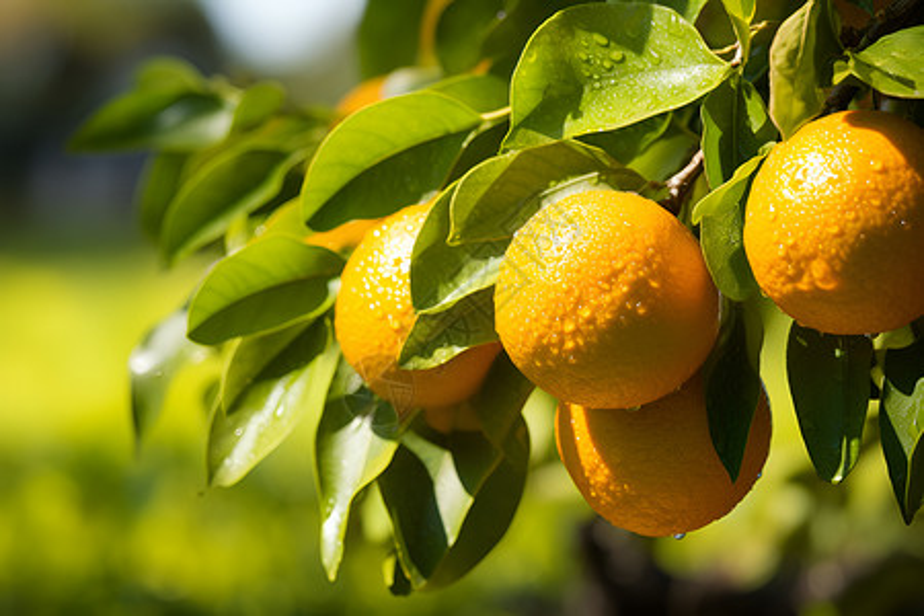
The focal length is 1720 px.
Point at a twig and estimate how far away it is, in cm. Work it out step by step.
Pixel: (682, 183)
Edge pixels: (668, 210), (701, 150)
Apparent span = √((701 - 668)² + (210 - 150)²) = 68 px
Actual span ≈ 2.3 cm
Distance from the camera = focal length × actual span / apparent span = 1720 × 2.3 / 68 = 58.2 cm
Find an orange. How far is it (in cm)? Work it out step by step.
Pixel: (606, 300)
Edge pixels: (506, 253), (709, 350)
Apparent span = √((709 - 506)² + (350 - 253)²) = 225 px
Actual span ≈ 7.2 cm
Distance from the camera = focal length × actual span / apparent span = 1720 × 7.2 / 225 = 55.0 cm
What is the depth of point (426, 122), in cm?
63.2
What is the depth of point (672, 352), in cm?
55.3
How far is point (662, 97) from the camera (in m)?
0.564
